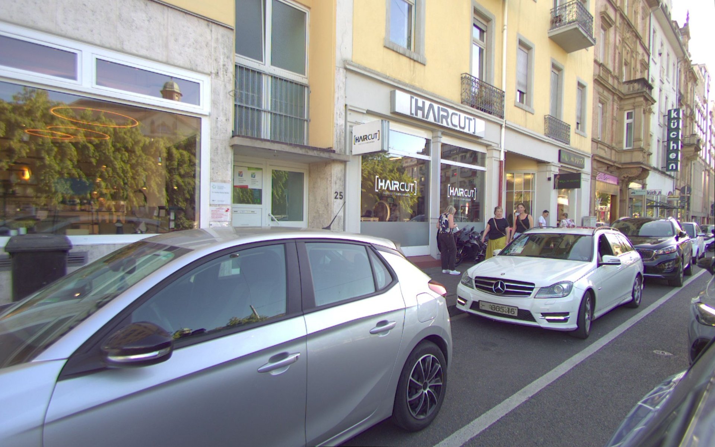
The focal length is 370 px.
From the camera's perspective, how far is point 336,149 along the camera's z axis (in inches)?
304

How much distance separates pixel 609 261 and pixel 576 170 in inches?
426

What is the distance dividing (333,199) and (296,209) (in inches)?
53.8

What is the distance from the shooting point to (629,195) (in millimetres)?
22517

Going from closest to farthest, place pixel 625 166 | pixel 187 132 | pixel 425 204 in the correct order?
pixel 187 132, pixel 425 204, pixel 625 166

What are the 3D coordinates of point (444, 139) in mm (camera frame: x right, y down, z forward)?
(2627, -2185, 10548)

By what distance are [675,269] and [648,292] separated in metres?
1.48

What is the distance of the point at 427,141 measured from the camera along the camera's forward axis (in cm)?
1027

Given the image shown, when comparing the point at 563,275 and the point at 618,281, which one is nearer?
the point at 563,275

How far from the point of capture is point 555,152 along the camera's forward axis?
15.2 metres

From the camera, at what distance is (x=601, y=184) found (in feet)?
61.9

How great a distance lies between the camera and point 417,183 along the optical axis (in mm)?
9746

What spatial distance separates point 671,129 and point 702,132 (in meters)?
18.8

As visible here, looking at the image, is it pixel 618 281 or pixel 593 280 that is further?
pixel 618 281

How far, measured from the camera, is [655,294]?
780cm

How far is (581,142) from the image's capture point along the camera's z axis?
17.0 meters

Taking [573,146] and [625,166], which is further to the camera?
[625,166]

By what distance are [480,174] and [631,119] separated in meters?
15.4

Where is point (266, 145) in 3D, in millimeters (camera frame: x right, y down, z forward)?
(-1501, -1237, 6437)

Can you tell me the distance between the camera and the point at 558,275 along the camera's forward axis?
4.87m

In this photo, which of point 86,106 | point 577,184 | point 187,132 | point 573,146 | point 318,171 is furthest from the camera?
point 573,146

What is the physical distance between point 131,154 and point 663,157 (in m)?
36.0

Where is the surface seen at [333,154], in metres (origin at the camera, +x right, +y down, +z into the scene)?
(-0.39, -1.26, 7.44)
